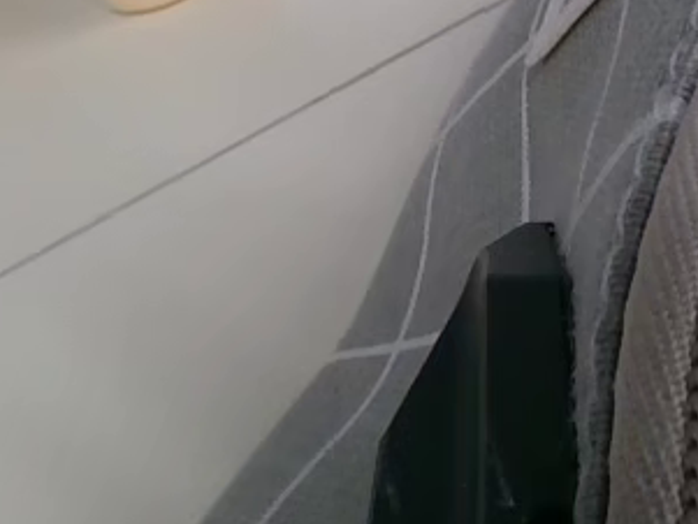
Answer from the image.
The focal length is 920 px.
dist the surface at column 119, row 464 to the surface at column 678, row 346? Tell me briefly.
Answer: approx 5.3 inches
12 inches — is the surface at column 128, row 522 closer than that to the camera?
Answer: yes
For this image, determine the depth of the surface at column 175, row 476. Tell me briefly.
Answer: 6.5 inches from the camera.
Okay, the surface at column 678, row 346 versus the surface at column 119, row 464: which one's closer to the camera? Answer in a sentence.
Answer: I'd say the surface at column 678, row 346.
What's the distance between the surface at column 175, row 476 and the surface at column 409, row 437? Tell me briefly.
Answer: Close to 4.1 inches.
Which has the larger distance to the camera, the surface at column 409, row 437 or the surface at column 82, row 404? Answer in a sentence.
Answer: That's the surface at column 82, row 404.
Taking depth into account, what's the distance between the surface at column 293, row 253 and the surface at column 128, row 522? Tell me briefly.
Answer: Estimated: 2.8 inches.
